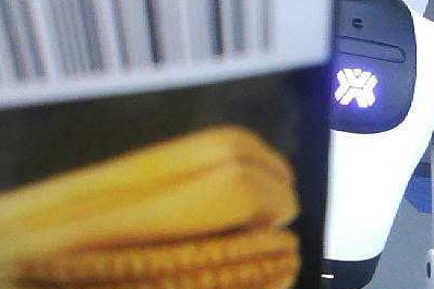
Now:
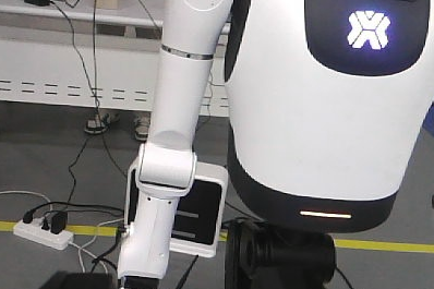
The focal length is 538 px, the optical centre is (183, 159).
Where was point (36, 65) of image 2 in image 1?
hidden
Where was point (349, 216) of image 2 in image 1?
[331, 276]
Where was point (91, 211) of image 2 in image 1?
hidden
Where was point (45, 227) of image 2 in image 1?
hidden
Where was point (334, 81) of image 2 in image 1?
hidden
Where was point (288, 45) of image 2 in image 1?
hidden
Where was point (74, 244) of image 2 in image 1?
out of view
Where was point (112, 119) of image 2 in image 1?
hidden
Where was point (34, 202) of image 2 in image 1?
hidden
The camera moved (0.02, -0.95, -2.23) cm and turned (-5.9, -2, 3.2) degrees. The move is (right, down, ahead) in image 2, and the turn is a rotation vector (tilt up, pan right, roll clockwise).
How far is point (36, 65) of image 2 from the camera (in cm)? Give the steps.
Match in image 1: hidden, so can't triangulate
Depth ≈ 224.8 cm
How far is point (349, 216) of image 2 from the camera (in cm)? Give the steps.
Match in image 1: (331, 276)
Lens distortion: small
With the camera's turn undone = (331, 276) rotated by (5.9, 2, -3.2) degrees = (354, 211)
Shift in x = 354 - 349 = 5 px, too small to triangulate
Depth ≈ 79.5 cm
